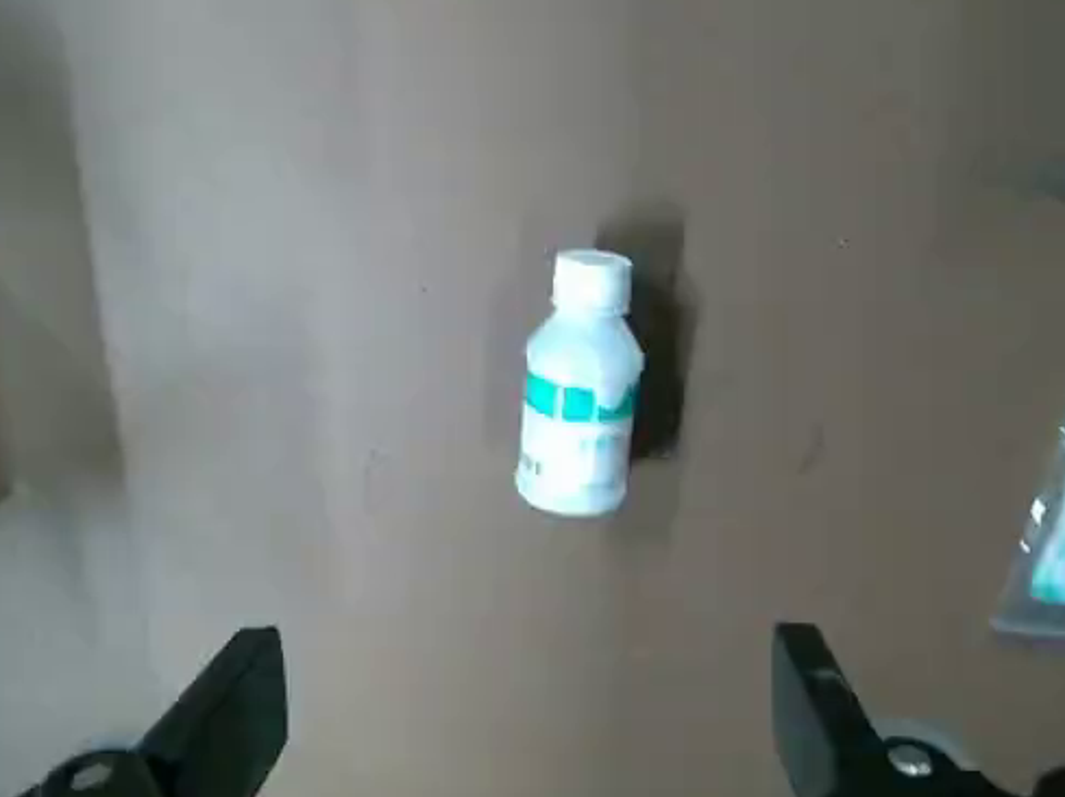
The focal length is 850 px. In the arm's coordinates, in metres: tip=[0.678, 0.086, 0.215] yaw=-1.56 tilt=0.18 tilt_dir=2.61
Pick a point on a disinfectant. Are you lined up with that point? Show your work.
Disinfectant: pixel (576, 412)
Where the gripper would land: (603, 364)
Offset right in the picture ≈ -0.010 m
Offset up in the picture ≈ -0.019 m
Picture right, in the arm's axes = (cos(yaw), sin(yaw)) = (cos(-1.56), sin(-1.56)) = (0.011, -1.000)
Picture up, in the arm's axes = (-sin(yaw), cos(yaw)) = (1.000, 0.011)
Move = offset right × picture right + offset up × picture up = -0.010 × (0.011, -1.000) + (-0.019) × (1.000, 0.011) = (-0.019, 0.010) m
New position = tip + move = (0.678, 0.086) + (-0.019, 0.010) = (0.659, 0.096) m
Distance to move = √((-0.019)² + 0.010²) = 0.021 m
Lined up (within 0.02 m)? 0.021 ≥ 0.02, so no
